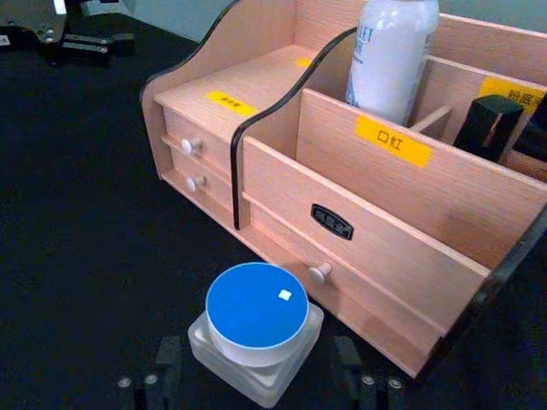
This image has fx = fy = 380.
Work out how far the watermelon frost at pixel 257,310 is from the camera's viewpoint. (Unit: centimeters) That's 19.4 cm.
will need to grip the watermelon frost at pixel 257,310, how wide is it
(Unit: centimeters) I'd estimate 6.7 cm.
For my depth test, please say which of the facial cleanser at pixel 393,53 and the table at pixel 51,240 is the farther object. The table lies farther out.
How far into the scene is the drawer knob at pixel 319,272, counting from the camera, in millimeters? Roughly 245 mm from the viewpoint.
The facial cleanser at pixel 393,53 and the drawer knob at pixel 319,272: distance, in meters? 0.139 m or so.
